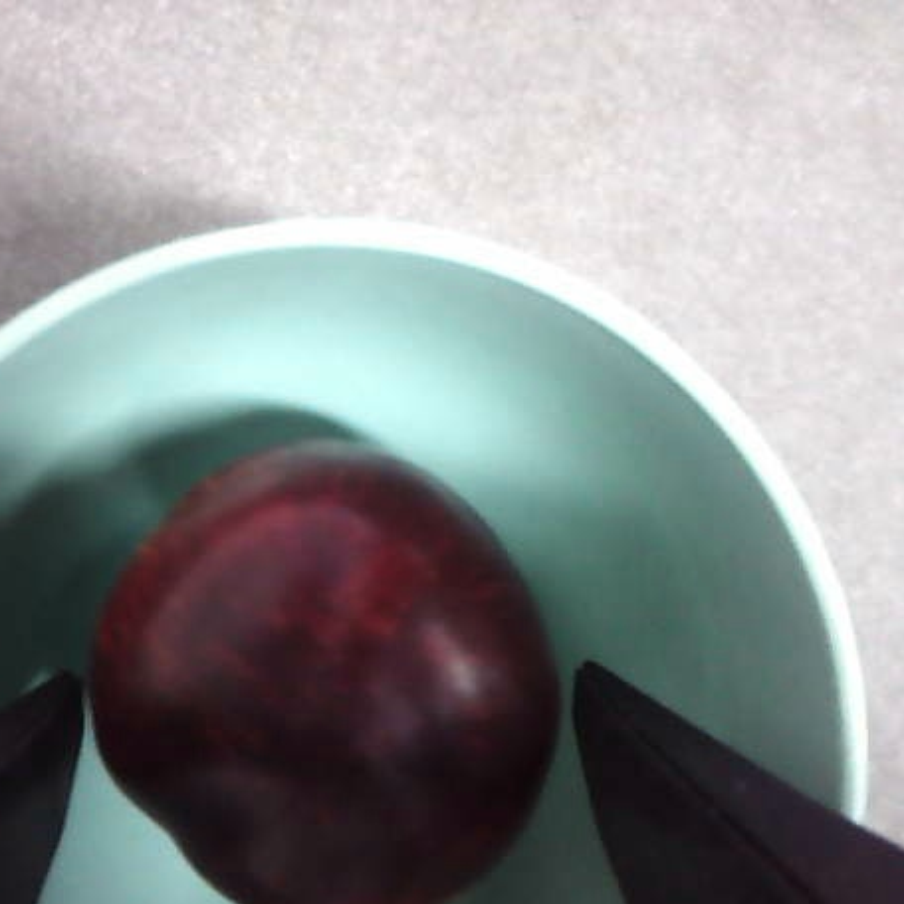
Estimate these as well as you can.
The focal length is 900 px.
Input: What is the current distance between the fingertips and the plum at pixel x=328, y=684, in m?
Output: 0.027
